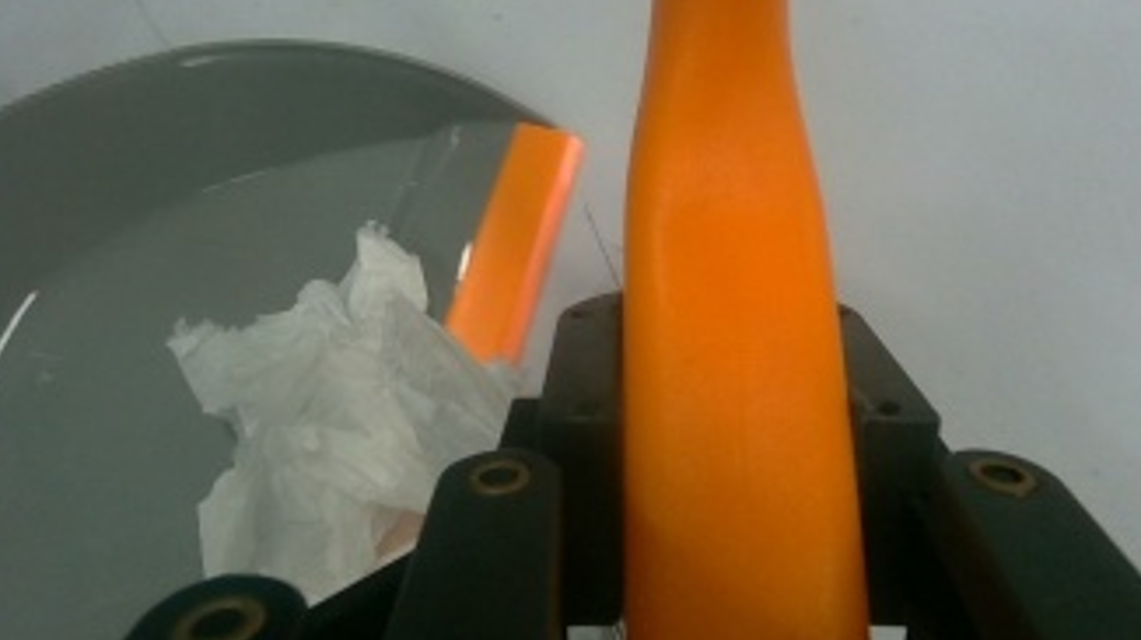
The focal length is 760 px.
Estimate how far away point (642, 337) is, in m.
0.082
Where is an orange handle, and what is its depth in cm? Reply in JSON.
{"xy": [747, 613], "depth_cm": 7.0}
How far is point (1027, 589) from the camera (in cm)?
5.7
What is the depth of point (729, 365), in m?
0.078
